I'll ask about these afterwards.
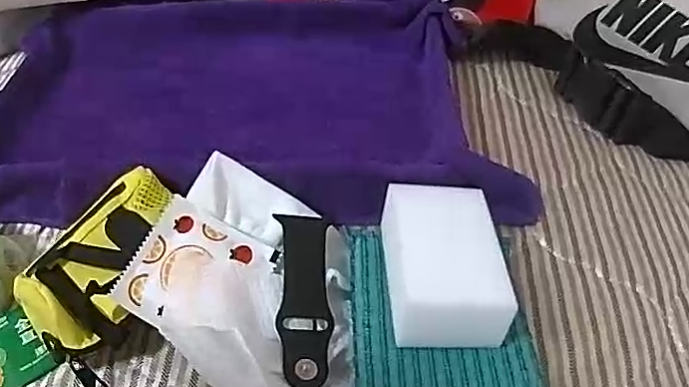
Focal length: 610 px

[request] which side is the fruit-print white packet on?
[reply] left
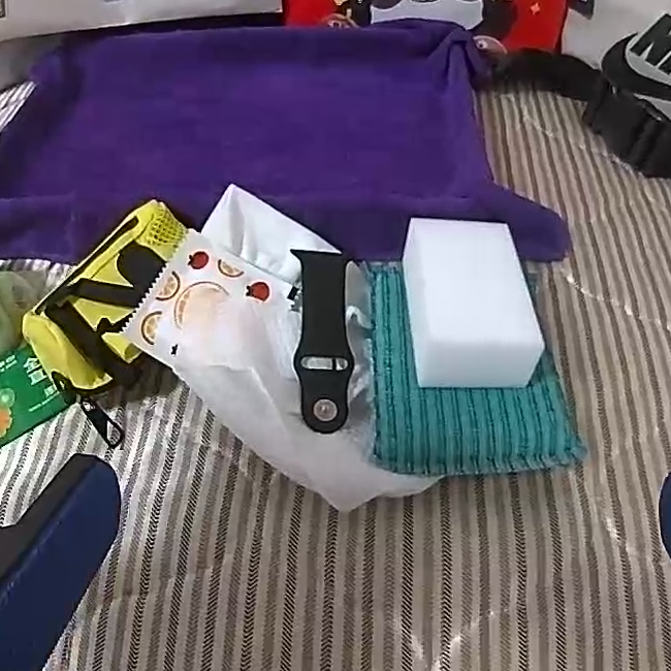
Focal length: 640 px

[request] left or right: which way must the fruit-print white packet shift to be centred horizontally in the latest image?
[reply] right
